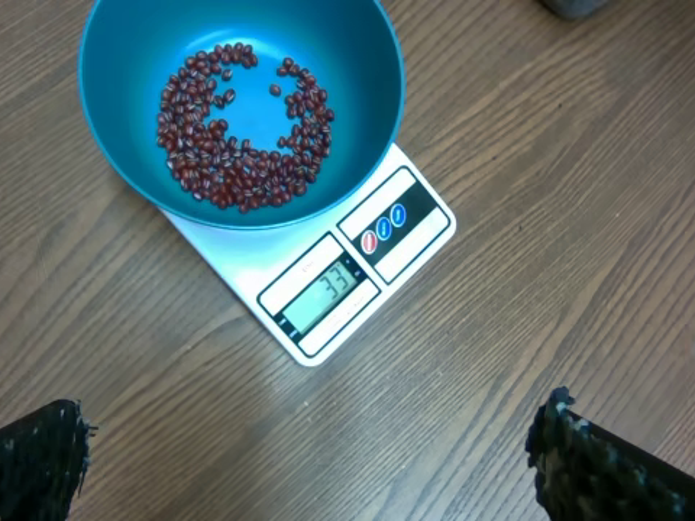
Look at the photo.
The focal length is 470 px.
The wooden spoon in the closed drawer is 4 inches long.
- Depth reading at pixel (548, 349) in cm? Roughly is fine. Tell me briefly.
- It's about 36 cm away.
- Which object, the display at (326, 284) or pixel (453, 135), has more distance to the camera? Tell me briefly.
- Pixel (453, 135).
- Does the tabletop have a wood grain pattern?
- Yes, it does.
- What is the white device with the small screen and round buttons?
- A digital kitchen scale
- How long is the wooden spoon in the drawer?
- 4 inches
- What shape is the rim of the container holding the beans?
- The rim is round.
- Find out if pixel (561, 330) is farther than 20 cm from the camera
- yes
